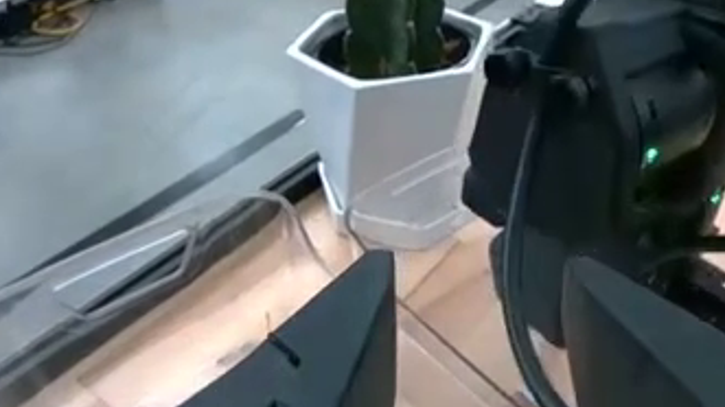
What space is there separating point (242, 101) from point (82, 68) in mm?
706

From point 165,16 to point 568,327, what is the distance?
3.263 metres

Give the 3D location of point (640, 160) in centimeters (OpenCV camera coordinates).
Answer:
(8.2, -1.3, 20.3)

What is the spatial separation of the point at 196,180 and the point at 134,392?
175.1 centimetres

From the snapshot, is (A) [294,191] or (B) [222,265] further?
(A) [294,191]

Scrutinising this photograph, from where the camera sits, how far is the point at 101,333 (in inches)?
18.39

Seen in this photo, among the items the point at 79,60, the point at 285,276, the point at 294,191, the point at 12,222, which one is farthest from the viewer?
the point at 79,60

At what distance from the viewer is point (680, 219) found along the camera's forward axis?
0.883 feet

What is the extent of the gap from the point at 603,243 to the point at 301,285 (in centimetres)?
30.0

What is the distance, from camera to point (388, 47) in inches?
18.19

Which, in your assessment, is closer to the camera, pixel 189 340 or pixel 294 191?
pixel 189 340

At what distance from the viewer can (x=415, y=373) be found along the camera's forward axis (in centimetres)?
43.0

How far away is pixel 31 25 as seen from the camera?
3071mm

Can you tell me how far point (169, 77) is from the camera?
2.678 m

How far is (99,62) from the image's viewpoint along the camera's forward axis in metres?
2.799

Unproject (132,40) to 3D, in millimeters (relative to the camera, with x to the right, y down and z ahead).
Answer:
(-935, -671, 2955)

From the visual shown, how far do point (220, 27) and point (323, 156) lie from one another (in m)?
2.663

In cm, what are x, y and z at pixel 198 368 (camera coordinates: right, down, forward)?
(-9.8, 9.9, 44.3)

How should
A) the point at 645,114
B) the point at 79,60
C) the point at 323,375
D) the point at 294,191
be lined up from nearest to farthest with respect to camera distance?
the point at 323,375
the point at 645,114
the point at 294,191
the point at 79,60

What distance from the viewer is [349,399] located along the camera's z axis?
6.8 cm

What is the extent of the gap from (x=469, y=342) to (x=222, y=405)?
0.397m

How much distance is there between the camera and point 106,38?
9.720ft

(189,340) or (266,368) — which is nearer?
(266,368)
